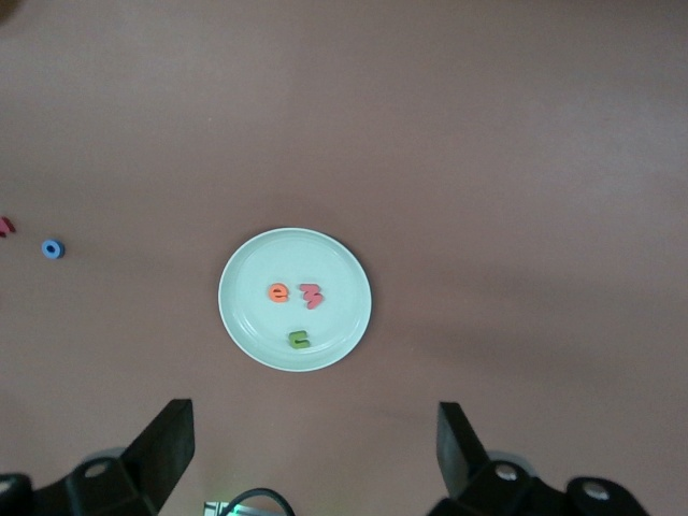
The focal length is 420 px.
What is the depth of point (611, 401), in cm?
58.4
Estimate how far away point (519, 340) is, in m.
0.566
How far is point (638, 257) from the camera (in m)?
0.532
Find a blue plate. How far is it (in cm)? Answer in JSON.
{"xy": [266, 325], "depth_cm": 57.2}
